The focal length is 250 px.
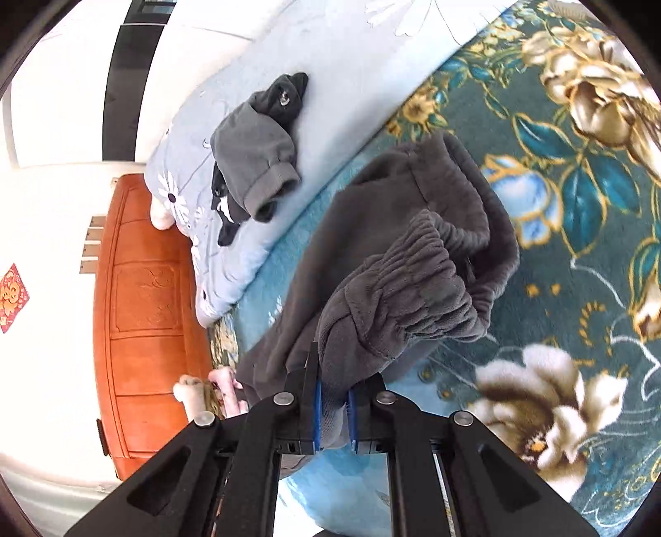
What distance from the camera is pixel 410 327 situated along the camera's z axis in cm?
9.4

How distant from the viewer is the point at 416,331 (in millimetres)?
93

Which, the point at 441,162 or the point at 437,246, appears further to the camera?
the point at 441,162

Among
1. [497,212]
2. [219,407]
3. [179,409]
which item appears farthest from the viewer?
[179,409]

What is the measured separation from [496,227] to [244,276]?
530 mm

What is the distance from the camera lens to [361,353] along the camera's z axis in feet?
0.306

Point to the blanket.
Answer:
(578, 248)

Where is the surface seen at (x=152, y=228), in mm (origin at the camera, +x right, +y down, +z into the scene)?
(-958, -304, 1107)

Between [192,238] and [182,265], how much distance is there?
306 mm

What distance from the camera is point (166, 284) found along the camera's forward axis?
1.060 metres

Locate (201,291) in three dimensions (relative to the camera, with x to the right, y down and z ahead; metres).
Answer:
(-0.441, 0.025, 0.798)

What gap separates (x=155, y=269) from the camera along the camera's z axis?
1.053 meters

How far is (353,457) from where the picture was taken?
0.300 m

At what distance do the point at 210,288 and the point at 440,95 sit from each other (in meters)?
0.731

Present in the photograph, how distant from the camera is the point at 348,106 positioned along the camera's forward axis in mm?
251

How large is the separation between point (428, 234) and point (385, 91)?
0.759 feet

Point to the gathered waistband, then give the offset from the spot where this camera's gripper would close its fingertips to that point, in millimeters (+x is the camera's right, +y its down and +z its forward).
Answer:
(409, 285), offset (29, -36, -37)

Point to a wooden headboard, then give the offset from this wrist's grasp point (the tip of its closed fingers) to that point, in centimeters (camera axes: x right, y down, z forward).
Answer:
(145, 310), offset (-86.2, 8.5, 82.4)

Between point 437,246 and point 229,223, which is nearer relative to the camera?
point 437,246

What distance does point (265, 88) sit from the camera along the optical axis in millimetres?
526
